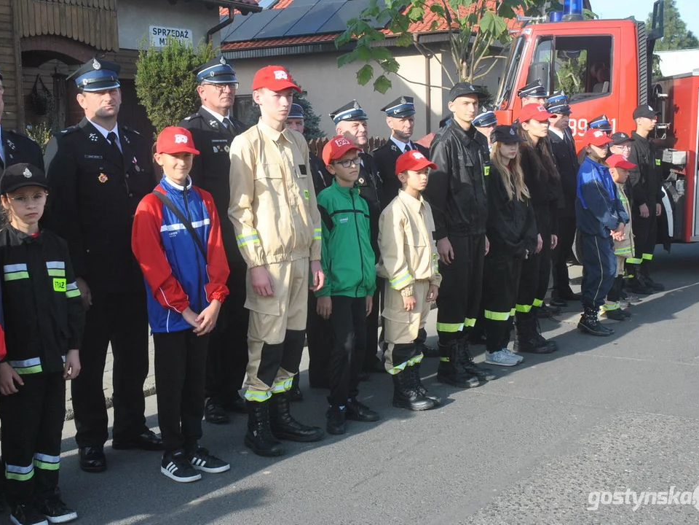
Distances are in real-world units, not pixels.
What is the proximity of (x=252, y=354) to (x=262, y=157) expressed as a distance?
1.17 meters

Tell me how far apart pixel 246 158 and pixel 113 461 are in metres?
1.92

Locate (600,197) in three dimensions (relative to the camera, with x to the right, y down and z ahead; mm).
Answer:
(2340, -601, 7646)

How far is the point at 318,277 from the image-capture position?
499cm

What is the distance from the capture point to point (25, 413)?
3.86 m

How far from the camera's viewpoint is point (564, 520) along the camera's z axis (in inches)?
150

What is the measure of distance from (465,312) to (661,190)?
5.28 m

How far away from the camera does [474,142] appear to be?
6.23 meters

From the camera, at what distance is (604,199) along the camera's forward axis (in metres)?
7.65

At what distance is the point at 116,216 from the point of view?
4.61 meters

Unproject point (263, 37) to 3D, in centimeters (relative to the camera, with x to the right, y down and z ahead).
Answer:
(-208, -546, 1986)

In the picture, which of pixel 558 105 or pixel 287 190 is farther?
pixel 558 105

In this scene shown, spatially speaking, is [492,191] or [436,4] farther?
[436,4]

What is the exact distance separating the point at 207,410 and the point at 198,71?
226cm

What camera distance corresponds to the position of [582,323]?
7743mm

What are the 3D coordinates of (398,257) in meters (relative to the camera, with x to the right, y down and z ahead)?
(0.33, -0.04, 5.44)

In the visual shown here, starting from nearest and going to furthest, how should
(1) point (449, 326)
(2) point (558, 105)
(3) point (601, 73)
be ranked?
(1) point (449, 326) → (2) point (558, 105) → (3) point (601, 73)

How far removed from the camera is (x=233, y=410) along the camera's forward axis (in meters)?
5.61

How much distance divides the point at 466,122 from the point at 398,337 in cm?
179

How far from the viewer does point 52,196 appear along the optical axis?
4.44 metres

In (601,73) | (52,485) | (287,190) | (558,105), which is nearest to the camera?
(52,485)

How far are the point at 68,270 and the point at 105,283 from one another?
24.3 inches

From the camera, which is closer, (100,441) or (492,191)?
(100,441)
